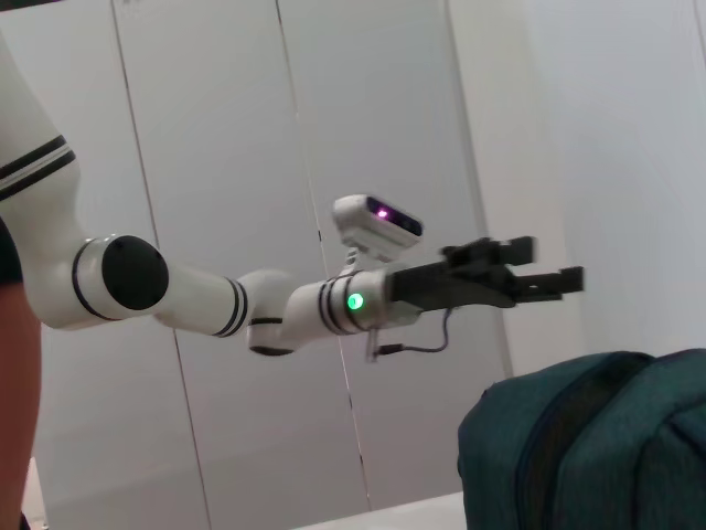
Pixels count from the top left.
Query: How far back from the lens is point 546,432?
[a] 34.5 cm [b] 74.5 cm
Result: a
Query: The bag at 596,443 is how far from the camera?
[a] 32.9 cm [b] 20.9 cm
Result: a
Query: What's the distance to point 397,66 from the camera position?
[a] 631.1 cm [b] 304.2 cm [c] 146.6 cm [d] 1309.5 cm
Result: c
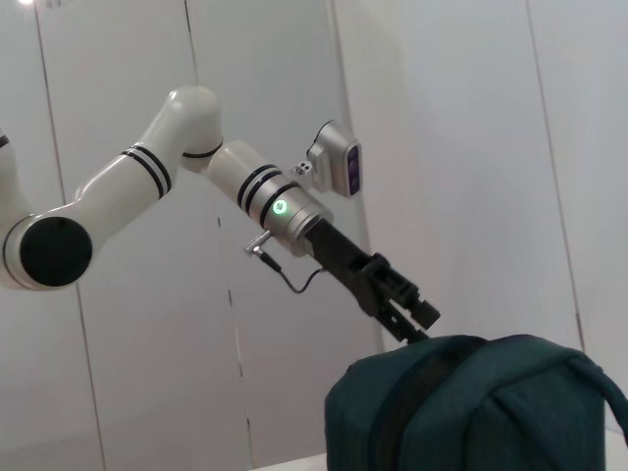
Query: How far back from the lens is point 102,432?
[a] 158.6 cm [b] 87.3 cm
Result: a
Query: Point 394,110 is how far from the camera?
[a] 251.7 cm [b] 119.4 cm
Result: b
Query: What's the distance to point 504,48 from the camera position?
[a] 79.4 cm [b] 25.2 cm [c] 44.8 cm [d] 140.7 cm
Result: a
